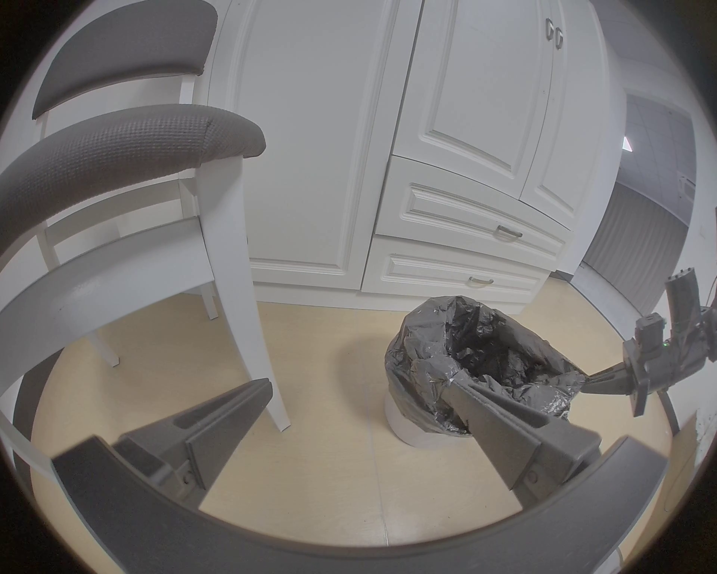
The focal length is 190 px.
How far back from the lens is pixel (384, 232)? Reply in plain English. The camera is 45.7 cm from pixel (384, 232).
Judging from the image, how far is pixel (402, 389) from pixel (379, 139)? Reply in plain English. Looks like 44.2 cm.
From where this photo was taken, how far away is pixel (480, 145)? Reply in plain English. That's 34.2 cm.
Now determine: pixel (402, 389) or pixel (182, 297), which is farther from the camera? Reply in plain English. That's pixel (182, 297).
Work out how much farther pixel (379, 139) lies from the camera than pixel (514, 364) does. Reply in plain English. I'd say 8.6 cm.
